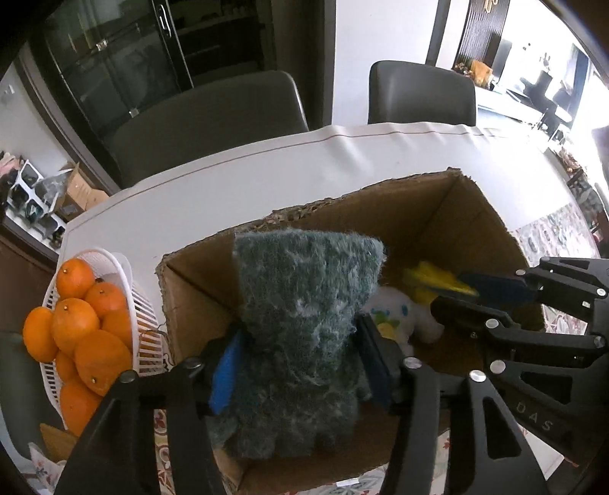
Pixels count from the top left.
<question>what depth is the white plush toy near (399, 312) at</question>
<answer>8 inches</answer>
<question>I need to know which of the fuzzy dark-green cloth near (304, 328) and the open cardboard box near (475, 212) is farther from the camera.</question>
<answer>The open cardboard box</answer>
<question>Range to the point at (343, 324)?</question>
<answer>4 inches</answer>
<question>Looking at this photo, what's the depth of the point at (475, 107)?</question>
<answer>16 inches</answer>
